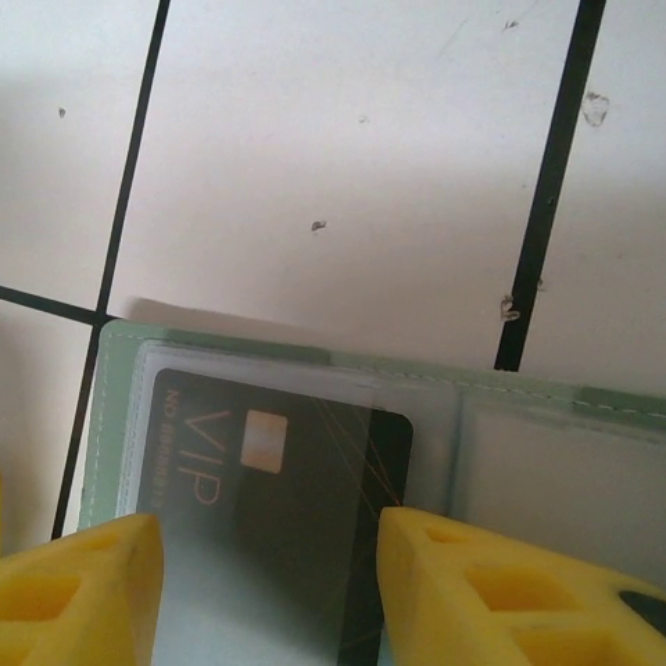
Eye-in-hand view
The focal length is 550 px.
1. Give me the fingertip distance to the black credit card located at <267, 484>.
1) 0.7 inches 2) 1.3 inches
1
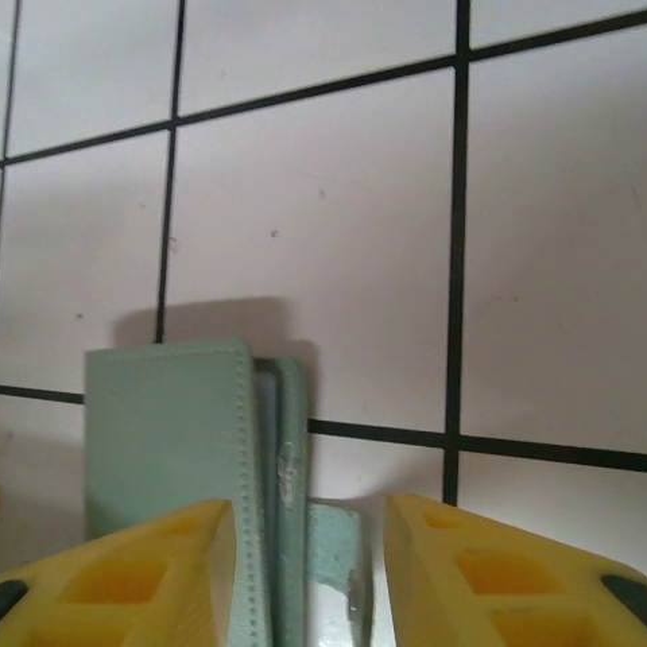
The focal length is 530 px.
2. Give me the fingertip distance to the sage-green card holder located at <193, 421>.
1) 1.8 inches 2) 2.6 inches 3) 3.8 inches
2
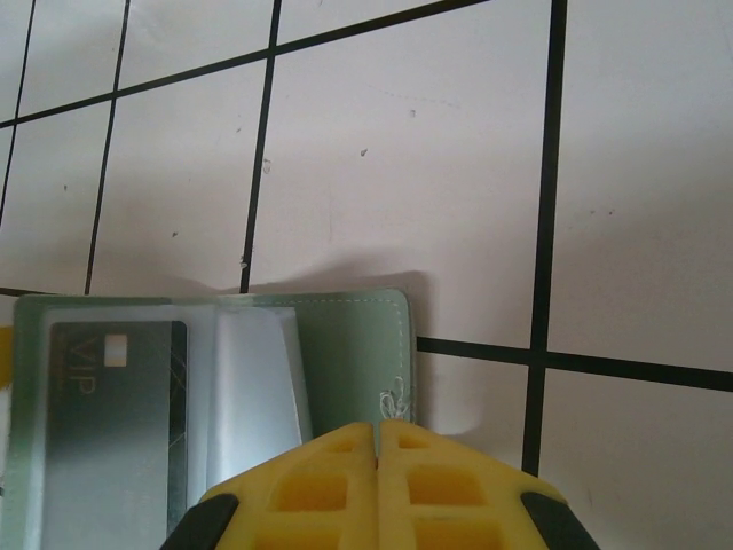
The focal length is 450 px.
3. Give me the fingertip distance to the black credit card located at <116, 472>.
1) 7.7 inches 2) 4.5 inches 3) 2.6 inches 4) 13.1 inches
2
